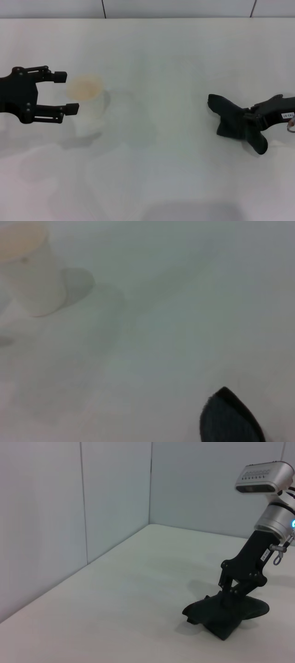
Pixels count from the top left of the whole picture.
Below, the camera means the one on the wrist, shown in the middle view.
open gripper how much for the cup @ (21, 267) in millimetres? No need to be exact. Leave out the unit.
Answer:
60
Depth to the cup @ (21, 267), please. In millimetres, please. No need to be exact. Leave out the unit.
Answer:
339
